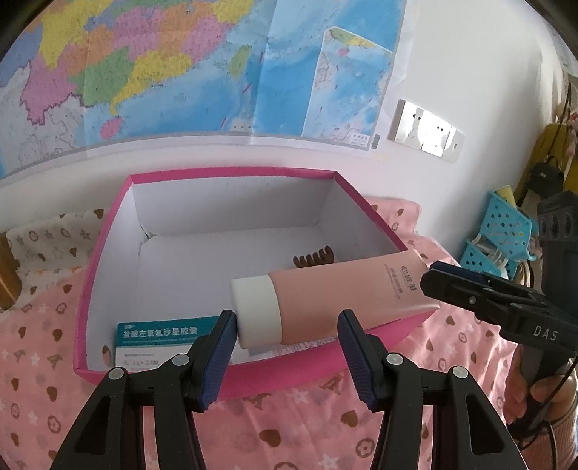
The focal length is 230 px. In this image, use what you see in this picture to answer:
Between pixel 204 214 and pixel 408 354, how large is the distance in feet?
1.075

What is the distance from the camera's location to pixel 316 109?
1.006ft

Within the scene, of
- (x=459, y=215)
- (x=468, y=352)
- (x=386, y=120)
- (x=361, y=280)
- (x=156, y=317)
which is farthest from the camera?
(x=459, y=215)

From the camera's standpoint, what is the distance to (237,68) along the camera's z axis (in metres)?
0.237

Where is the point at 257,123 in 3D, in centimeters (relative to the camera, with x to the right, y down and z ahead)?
(-4.4, -15.6, 29.4)

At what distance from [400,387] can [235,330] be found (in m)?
0.083

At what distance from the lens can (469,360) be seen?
224 mm

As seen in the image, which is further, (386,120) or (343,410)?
(386,120)

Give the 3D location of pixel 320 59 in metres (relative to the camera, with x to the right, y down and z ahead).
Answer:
(0.043, -0.249, 0.257)

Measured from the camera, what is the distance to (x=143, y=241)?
288 millimetres

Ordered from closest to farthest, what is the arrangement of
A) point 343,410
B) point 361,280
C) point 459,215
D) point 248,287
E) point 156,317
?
point 248,287
point 361,280
point 343,410
point 156,317
point 459,215

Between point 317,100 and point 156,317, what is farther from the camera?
point 317,100

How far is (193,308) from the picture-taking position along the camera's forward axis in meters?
0.234

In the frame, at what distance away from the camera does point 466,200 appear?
57.8 cm

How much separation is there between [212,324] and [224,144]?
0.236 metres

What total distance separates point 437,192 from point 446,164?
82 millimetres

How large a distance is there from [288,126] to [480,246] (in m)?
0.835

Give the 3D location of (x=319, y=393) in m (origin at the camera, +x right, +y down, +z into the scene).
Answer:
(0.030, 0.155, 0.188)

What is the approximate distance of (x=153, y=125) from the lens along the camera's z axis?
9.59 inches

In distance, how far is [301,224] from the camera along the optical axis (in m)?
0.385

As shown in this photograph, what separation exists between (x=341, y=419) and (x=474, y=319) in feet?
1.015

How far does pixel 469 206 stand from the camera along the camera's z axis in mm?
607

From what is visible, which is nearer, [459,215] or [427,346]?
[427,346]
